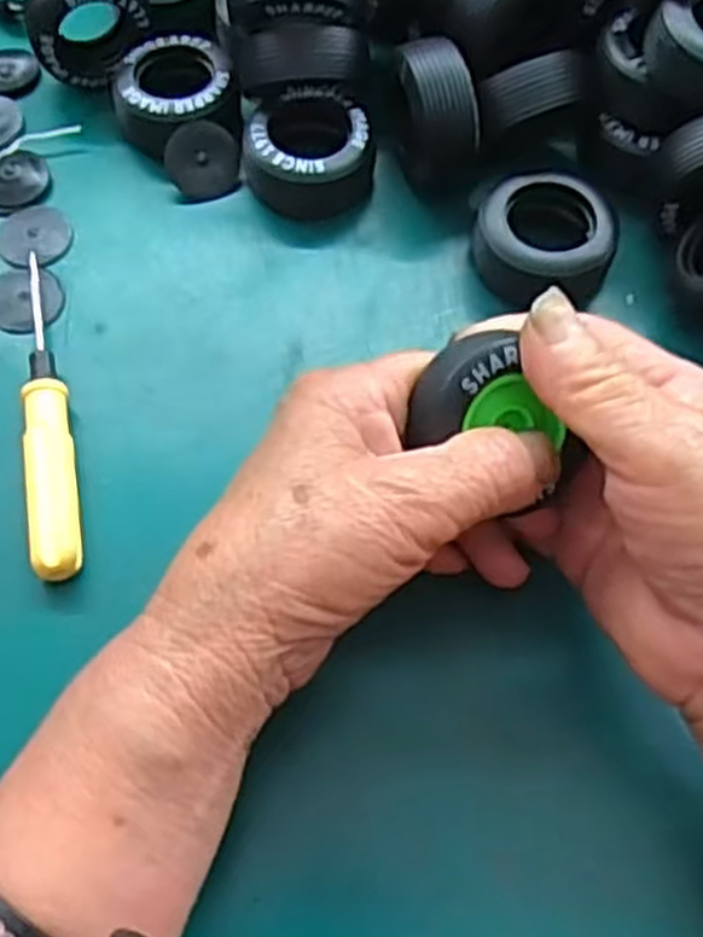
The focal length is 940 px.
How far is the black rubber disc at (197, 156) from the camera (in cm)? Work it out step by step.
Edges: (202, 119), (202, 202)
Real size across the view ~ 3.2 cm
Apparent size = 202 - 119 = 83 px
Distance from the camera = focal length * real size / apparent size = 940 * 3.2 / 83 = 36.2 cm
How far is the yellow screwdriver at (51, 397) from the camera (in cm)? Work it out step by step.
Edges: (31, 251), (58, 582)
Real size across the view ~ 11.2 cm
Apparent size = sqrt((58 - 31)**2 + (582 - 251)**2) = 332 px
Distance from the camera = focal length * real size / apparent size = 940 * 11.2 / 332 = 31.7 cm
